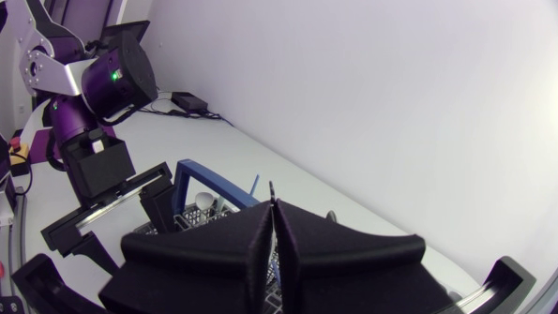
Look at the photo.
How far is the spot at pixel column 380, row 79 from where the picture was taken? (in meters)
0.593 meters
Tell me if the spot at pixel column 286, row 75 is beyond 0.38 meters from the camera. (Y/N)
Y
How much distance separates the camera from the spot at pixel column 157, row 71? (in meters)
1.601 meters
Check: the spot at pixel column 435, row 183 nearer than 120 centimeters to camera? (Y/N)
Y
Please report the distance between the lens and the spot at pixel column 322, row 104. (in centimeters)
73.6 centimeters
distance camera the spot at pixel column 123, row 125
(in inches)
26.5 inches
